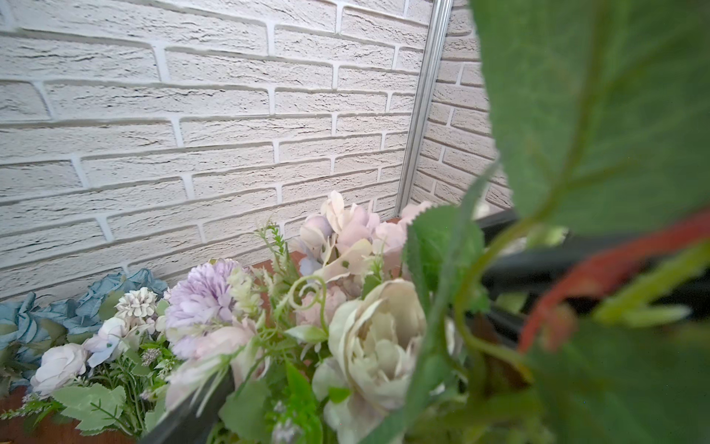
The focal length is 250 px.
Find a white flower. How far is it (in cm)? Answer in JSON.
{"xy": [102, 346], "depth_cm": 28.8}
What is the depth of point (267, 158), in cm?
53.6
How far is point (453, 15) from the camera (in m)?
0.593
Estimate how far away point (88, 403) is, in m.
0.266
